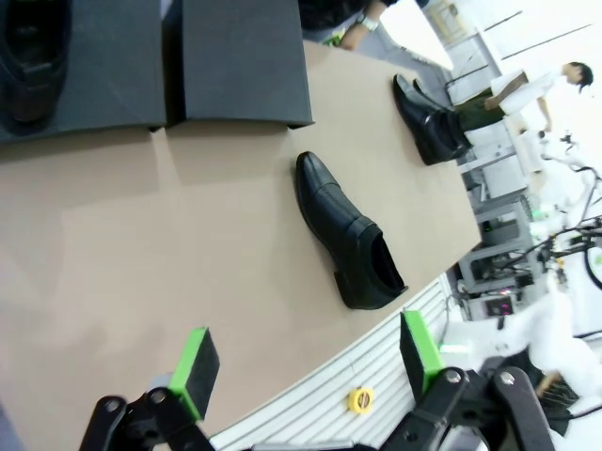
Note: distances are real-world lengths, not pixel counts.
Input: What is the Euclidean distance between point (270, 58) and point (94, 394)? Tell me briefly.
Output: I'd say 489 millimeters.
Input: Which is further off, point (523, 150) or point (270, 58)? Tell me briefly.
Output: Probably point (523, 150).
Input: Identify whichever of point (225, 156) and point (543, 349) lies farther from the camera. Tell me briefly.
Output: Point (543, 349).
Input: At what distance from the camera does point (448, 208) appear? Tell me briefly.
Output: About 893 millimeters from the camera.
Input: If you measured straight from point (523, 150) to point (448, 208) with a ruler, what would you get? Tell me briefly.
Output: Close to 1748 millimeters.
Input: Give the 3D distance separating point (356, 184) and point (543, 349). Tell me briefly.
Output: My estimate is 647 millimeters.
